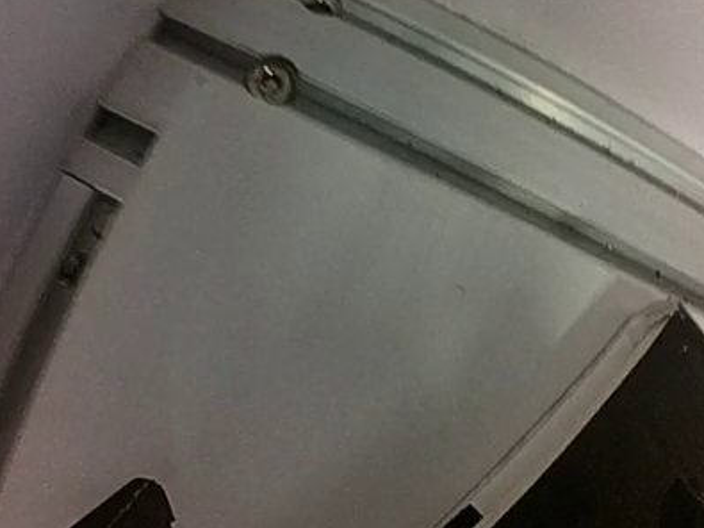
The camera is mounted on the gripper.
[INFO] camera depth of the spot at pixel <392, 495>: 5.0 inches
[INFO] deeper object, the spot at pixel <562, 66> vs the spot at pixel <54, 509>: the spot at pixel <562, 66>
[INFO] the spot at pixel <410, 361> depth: 5.3 inches
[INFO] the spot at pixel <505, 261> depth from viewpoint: 5.8 inches
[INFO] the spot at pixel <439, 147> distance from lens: 6.0 inches
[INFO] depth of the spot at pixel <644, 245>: 6.1 inches
